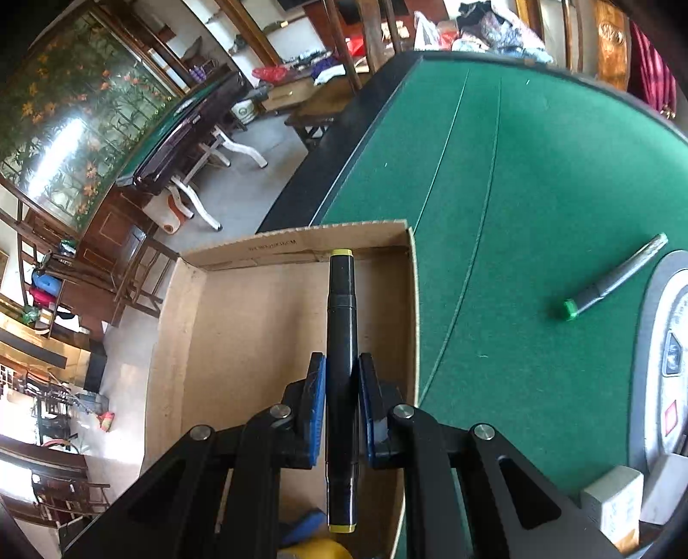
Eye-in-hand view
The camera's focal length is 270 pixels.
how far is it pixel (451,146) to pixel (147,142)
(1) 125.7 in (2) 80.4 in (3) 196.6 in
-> (2) 80.4 in
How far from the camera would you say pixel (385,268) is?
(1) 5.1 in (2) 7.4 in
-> (2) 7.4 in
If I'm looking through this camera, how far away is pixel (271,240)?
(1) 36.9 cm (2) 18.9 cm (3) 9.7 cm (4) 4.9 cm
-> (2) 18.9 cm
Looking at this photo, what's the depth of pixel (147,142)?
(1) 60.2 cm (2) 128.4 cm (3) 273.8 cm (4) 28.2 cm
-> (2) 128.4 cm
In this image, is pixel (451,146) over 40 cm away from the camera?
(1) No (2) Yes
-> (1) No
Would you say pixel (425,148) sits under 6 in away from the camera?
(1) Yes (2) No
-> (2) No
